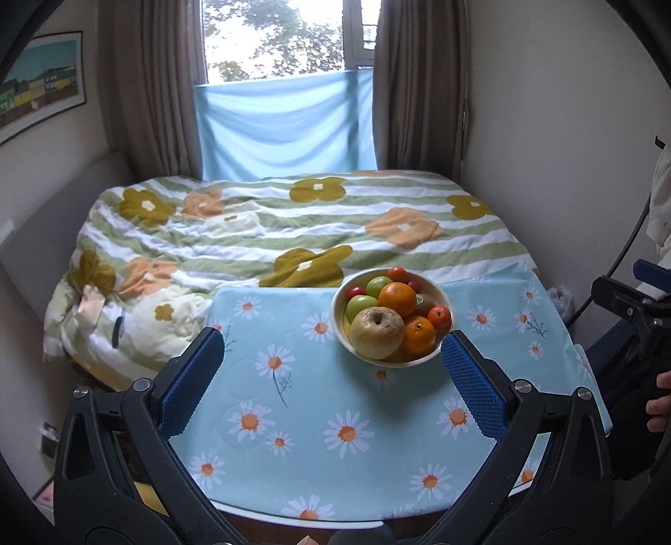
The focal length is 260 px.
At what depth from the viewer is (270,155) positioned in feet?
4.915

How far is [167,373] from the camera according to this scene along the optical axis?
0.070 metres

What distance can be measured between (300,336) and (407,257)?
1.707 feet

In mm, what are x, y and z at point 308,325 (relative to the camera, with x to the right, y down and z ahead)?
(-42, 114, 417)

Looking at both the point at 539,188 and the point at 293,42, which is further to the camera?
the point at 293,42

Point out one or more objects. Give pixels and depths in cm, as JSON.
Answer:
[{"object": "big brownish apple", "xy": [376, 332], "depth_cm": 30.3}, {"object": "daisy-print table", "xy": [348, 428], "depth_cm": 28.1}, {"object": "green-striped flower quilt", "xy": [294, 235], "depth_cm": 94.2}, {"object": "cream bowl", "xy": [342, 331], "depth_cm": 38.5}]

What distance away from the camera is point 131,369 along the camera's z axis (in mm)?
526

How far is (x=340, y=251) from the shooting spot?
81.1 cm

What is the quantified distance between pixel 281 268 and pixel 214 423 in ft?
1.873

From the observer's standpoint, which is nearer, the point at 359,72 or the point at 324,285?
the point at 324,285

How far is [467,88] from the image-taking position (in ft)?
3.660

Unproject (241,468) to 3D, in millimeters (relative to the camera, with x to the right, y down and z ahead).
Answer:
(-118, 270, 230)

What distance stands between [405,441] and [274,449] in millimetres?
168

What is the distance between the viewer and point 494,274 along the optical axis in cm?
50.3

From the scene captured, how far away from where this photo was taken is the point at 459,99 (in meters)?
1.159

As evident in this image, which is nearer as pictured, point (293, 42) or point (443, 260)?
point (443, 260)

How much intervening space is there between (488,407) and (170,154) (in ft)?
5.572

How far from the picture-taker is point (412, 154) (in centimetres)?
145.2
